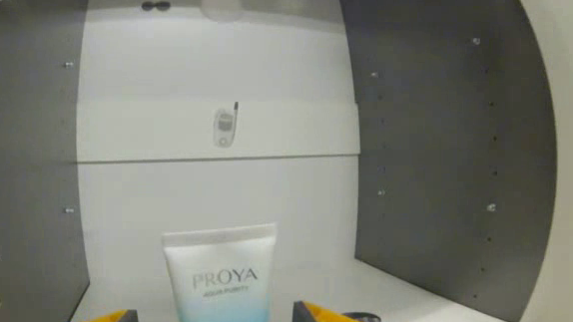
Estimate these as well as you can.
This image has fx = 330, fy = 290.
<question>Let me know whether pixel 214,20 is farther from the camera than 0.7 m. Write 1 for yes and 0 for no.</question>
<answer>0</answer>
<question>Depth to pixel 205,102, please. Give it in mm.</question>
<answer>363 mm</answer>
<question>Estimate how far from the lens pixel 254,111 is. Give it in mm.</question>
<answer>384 mm</answer>
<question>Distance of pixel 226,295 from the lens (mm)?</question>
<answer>118 mm</answer>
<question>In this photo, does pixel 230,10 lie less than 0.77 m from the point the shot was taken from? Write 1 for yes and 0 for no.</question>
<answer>1</answer>
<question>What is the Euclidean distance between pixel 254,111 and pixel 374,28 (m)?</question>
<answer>0.206 m</answer>
